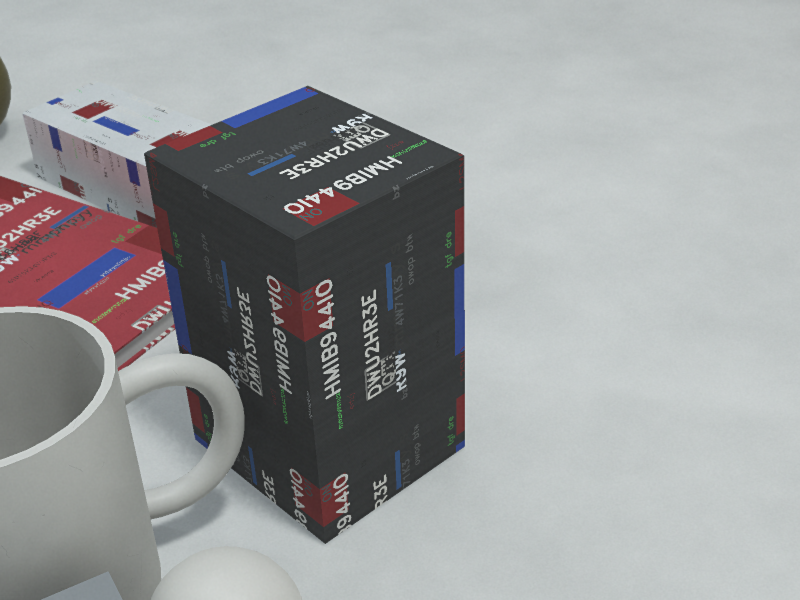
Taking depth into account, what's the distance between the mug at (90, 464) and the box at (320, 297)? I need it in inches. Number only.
3.1

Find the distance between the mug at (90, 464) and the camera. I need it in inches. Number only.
12.7

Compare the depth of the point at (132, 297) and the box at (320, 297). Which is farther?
point at (132, 297)

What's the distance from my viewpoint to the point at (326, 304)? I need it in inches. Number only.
13.6

